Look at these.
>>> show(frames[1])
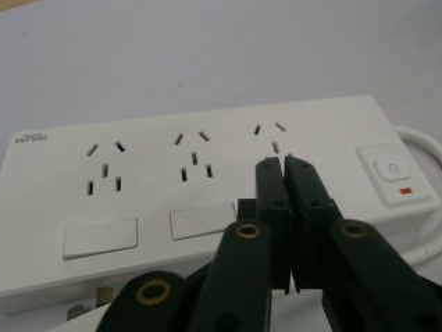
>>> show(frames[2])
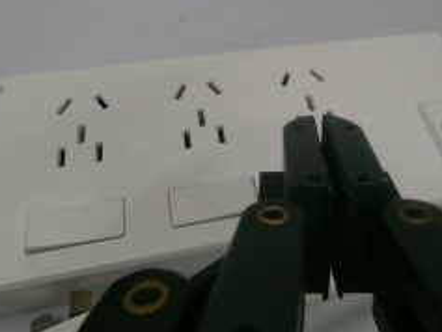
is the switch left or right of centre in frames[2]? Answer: left
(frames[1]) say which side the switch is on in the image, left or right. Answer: left
